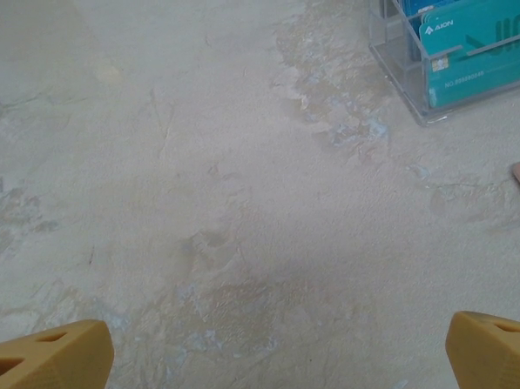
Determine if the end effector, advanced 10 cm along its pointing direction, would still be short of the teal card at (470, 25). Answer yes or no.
Yes
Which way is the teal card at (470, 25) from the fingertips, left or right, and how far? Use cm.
Right: 12.6 cm
